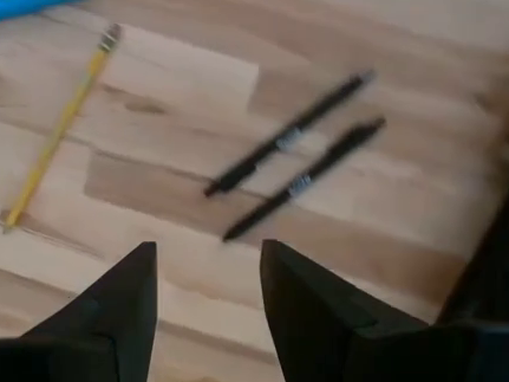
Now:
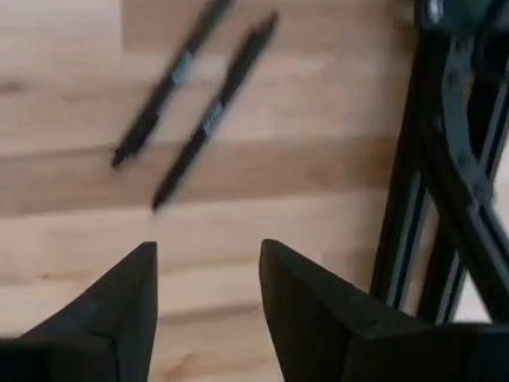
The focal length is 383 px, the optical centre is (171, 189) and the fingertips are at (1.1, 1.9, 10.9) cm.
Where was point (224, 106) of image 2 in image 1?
[311, 179]
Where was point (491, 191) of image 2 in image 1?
out of view
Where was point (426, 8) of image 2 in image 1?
out of view
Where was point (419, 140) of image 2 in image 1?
[488, 271]
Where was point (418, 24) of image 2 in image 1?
out of view
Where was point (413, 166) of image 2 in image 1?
[474, 296]
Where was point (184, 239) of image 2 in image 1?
[239, 275]
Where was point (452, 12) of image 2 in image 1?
out of view
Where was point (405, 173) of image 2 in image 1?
[464, 300]
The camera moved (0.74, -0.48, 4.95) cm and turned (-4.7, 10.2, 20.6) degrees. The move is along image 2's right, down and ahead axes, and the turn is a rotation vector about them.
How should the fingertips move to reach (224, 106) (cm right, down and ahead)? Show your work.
Match in image 1: (311, 179)
Lens distortion: small
With the camera's turn undone = (311, 179) rotated by (4.7, -10.2, -20.6) degrees = (223, 114)
Parallax in y = 114 - 106 = 8 px, too small to triangulate
Estimated depth ≈ 25.0 cm
Right of the camera = (x - centre x) × depth / focal length = (224 - 171) × 25.0 / 383 = 3.5 cm
Down from the camera = (y - centre y) × depth / focal length = (106 - 189) × 25.0 / 383 = -5.4 cm
From the fingertips = (right, down, depth) - fingertips = (3.5, -5.4, 25.0) - (1.1, 1.9, 10.9) = (2.4, -7.3, 14.1) cm
Would closing now pinch that exact spot? no
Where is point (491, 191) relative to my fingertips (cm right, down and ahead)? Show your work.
Match in image 1: out of view, so can't triangulate
Estimated depth ≈ 24.5 cm
Right of the camera ≈ 20.8 cm
Down from the camera ≈ 0.1 cm
From the fingertips = (right, down, depth) - fingertips = (20.8, 0.1, 24.5) - (1.1, 1.9, 10.9) = (19.7, -1.8, 13.6) cm
Would closing now pinch that exact spot? no
